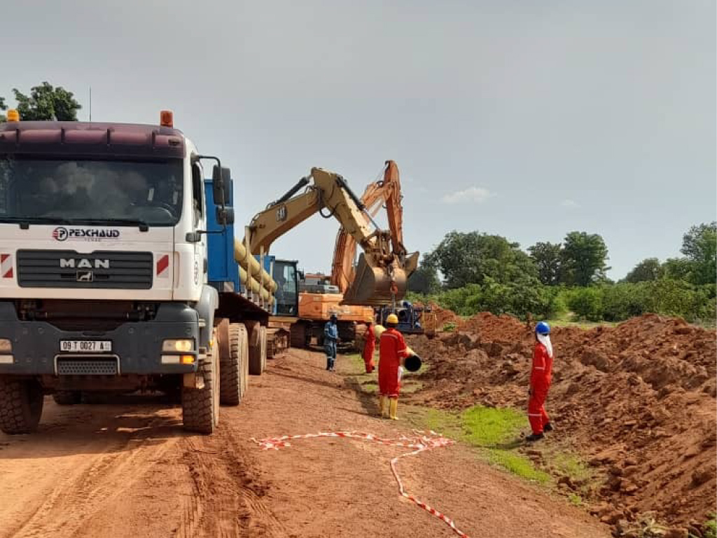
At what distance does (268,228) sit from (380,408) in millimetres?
7543

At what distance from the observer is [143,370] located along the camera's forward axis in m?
6.44

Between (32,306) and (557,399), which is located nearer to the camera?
(32,306)

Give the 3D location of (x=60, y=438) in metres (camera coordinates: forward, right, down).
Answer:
(7.18, -3.48, 1.98)

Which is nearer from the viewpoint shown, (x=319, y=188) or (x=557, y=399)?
(x=557, y=399)

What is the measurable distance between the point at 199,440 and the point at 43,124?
391cm

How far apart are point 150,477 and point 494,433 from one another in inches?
234

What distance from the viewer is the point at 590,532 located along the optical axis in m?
5.66

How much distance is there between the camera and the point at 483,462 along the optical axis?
809 centimetres

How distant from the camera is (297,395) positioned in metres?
11.4

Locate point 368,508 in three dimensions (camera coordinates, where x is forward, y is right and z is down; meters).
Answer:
(5.14, 0.08, 2.00)

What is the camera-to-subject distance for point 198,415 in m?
7.25

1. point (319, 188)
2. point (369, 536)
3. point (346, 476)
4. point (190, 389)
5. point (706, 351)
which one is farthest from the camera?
point (319, 188)

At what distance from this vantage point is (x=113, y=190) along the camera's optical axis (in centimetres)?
657

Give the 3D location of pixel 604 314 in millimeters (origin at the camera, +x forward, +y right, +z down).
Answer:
(37719, 15107, 2772)

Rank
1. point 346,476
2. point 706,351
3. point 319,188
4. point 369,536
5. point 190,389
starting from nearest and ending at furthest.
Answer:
point 369,536 < point 346,476 < point 190,389 < point 706,351 < point 319,188

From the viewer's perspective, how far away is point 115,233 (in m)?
6.38

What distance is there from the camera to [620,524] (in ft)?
18.9

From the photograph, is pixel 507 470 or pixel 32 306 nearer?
pixel 32 306

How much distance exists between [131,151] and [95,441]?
335cm

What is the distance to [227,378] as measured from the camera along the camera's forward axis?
9117 millimetres

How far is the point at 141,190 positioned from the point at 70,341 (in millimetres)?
1743

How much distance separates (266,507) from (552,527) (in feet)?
8.41
